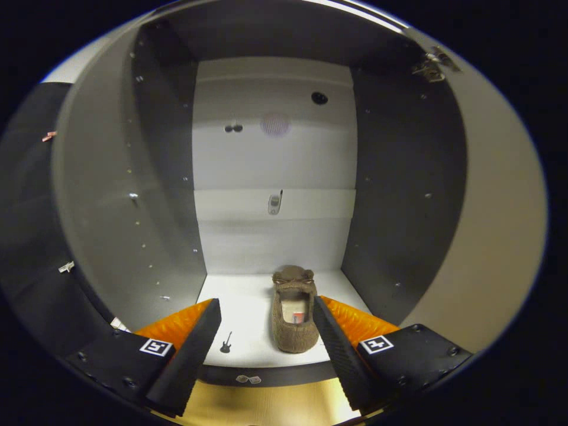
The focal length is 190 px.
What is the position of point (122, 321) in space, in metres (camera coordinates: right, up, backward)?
(-0.143, -0.112, -0.099)

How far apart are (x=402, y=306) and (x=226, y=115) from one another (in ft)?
1.641

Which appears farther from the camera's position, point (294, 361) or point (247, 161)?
point (247, 161)

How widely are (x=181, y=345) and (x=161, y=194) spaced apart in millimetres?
225

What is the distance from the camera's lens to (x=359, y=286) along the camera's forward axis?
37.3 centimetres

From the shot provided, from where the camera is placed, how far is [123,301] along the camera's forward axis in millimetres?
113

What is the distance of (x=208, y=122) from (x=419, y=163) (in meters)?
0.379

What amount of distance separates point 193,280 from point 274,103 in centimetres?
44.0

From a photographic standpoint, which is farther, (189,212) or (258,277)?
(258,277)

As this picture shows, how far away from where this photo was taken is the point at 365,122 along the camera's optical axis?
33.0 cm

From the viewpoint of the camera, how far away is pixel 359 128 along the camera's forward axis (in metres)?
0.359

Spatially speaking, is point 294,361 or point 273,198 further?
point 273,198

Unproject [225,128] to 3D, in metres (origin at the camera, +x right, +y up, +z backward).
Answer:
(-0.112, 0.194, -0.341)

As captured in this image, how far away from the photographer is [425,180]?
203 mm

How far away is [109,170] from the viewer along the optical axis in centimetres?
11.4

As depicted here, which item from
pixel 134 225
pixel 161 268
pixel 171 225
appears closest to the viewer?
pixel 134 225

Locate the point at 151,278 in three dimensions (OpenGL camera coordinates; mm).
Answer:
(-155, -88, -178)

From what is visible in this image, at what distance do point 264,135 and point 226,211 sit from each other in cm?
19.3

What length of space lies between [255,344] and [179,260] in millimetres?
202

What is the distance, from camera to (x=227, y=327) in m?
0.272

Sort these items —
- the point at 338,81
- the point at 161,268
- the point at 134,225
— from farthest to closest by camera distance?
the point at 338,81
the point at 161,268
the point at 134,225

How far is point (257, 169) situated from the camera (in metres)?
0.373

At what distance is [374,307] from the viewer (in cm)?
29.8
